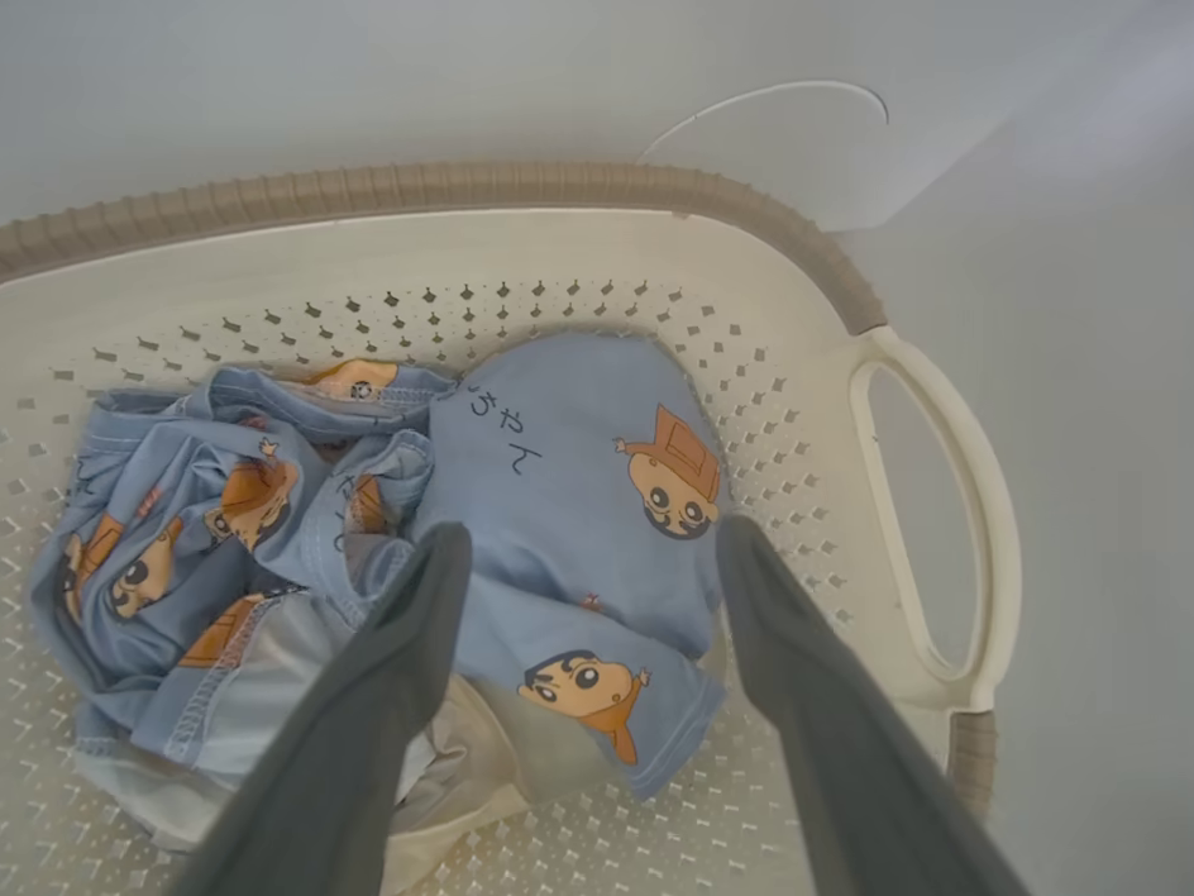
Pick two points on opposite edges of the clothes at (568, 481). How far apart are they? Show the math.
Actual span ≈ 12.8 cm
Endpoints: (564, 715), (572, 332)
Span in the image = √((572 − 564)² + (715 − 332)²) = 383 px
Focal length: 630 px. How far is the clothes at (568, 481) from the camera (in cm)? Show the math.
Distance = focal length × actual span ÷ span in the image = 630 × 12.8 ÷ 383 = 21.1 cm
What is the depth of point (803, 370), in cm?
20.2
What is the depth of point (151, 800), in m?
0.18
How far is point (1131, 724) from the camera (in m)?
0.32
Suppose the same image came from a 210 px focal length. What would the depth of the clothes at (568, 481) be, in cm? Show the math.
Distance = focal length × actual span ÷ span in the image = 210 × 12.8 ÷ 383 = 7.0 cm
